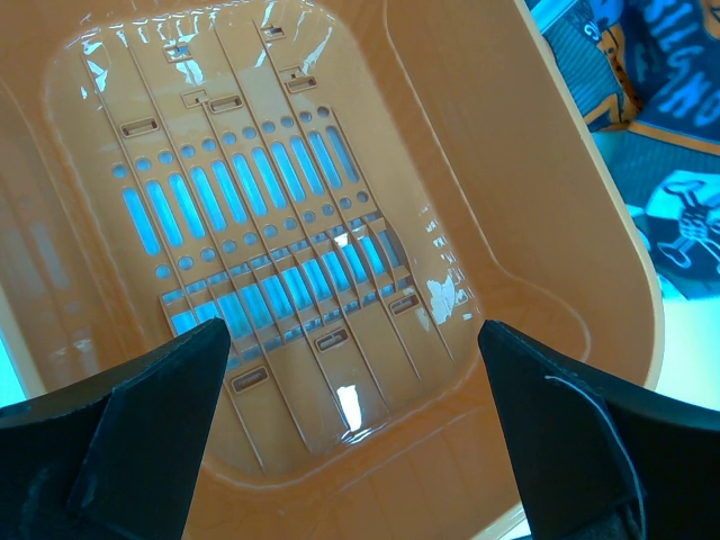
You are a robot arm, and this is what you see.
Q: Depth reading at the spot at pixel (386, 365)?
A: Somewhere near 12.9 in.
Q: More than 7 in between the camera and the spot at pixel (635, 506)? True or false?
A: False
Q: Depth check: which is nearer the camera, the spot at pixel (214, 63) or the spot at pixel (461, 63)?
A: The spot at pixel (461, 63) is nearer the lens.
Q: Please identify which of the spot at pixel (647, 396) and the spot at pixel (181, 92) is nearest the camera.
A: The spot at pixel (647, 396) is closest.
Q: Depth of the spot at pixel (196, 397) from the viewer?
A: It's 4.7 in away.
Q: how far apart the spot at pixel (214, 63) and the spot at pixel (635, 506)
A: About 14.5 in, straight-line.
